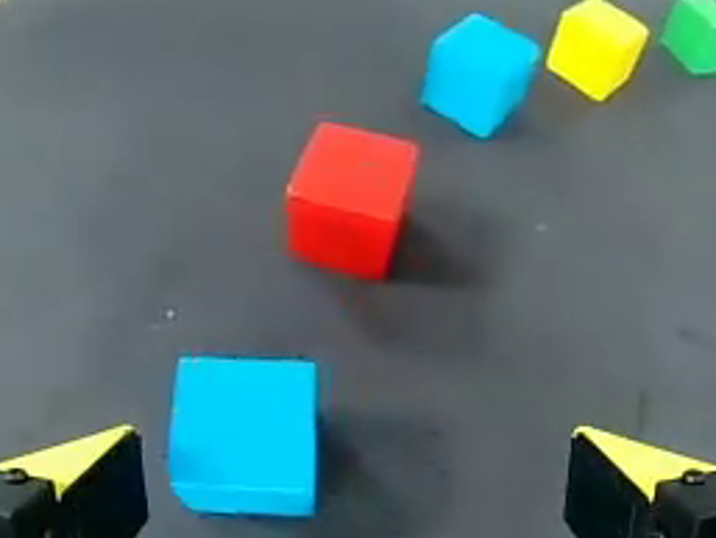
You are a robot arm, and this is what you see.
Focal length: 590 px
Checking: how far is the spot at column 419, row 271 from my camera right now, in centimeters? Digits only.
17.9
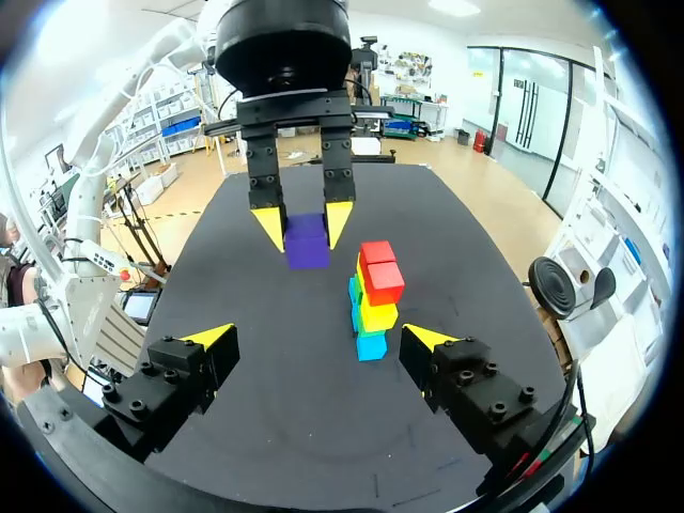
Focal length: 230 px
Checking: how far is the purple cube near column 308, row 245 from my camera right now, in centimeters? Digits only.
16.4
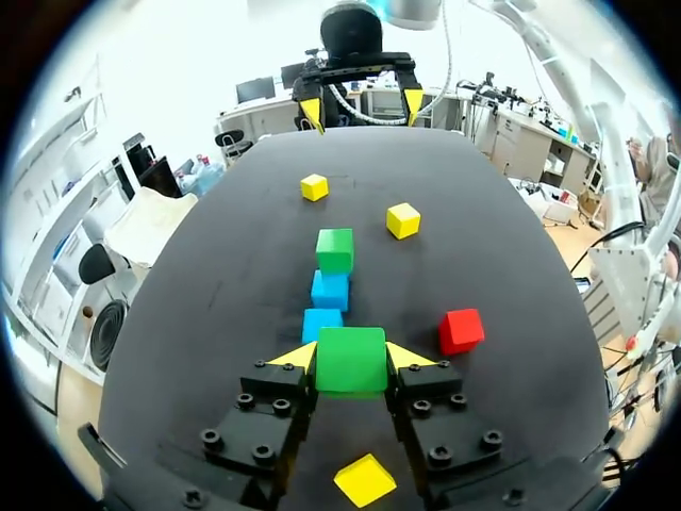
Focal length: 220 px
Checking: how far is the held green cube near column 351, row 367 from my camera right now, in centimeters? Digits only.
8.9
